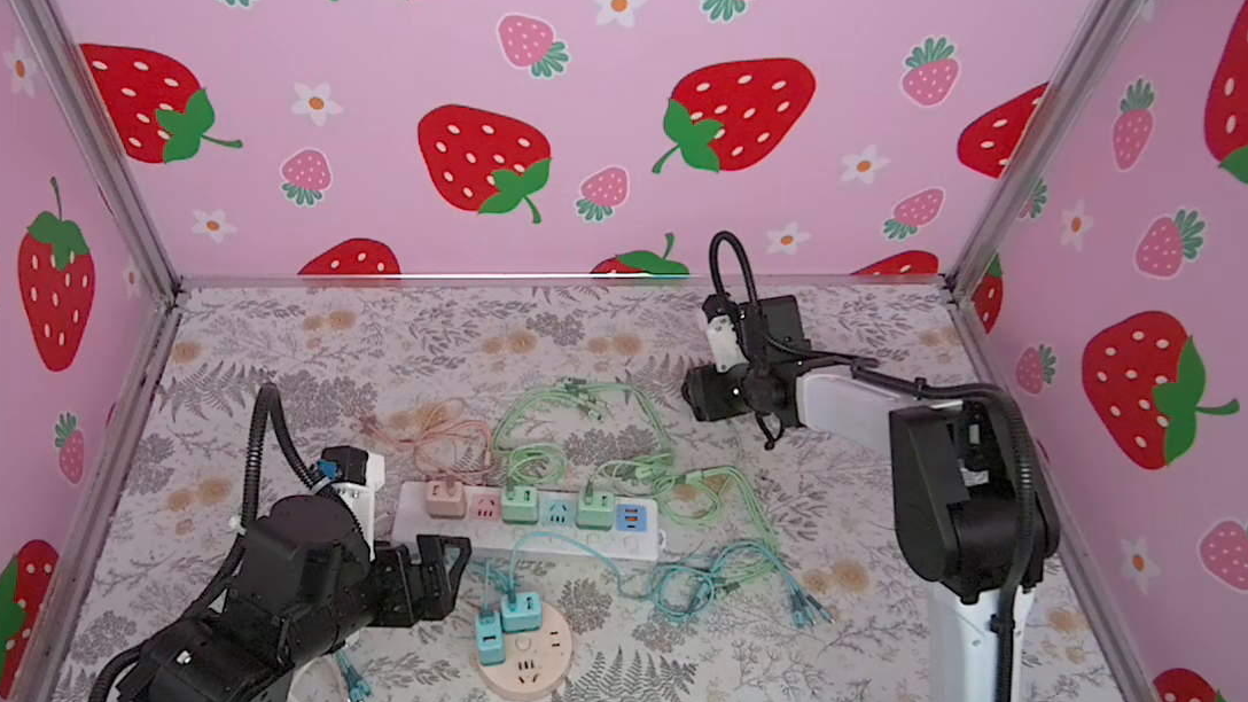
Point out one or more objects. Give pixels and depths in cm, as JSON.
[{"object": "pink USB charger plug", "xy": [444, 497], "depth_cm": 92.3}, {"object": "pink charging cable", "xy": [452, 447], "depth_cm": 106.1}]
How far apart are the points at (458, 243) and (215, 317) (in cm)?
36.4
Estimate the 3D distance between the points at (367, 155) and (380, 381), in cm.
30.3
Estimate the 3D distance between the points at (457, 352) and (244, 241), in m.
0.36
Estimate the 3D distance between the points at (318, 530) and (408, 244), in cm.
72.6
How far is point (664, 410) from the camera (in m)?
1.09
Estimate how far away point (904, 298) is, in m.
1.23
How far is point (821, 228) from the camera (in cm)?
121.5
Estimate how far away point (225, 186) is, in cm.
114.2
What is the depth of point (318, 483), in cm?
64.7
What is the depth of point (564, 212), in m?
1.20
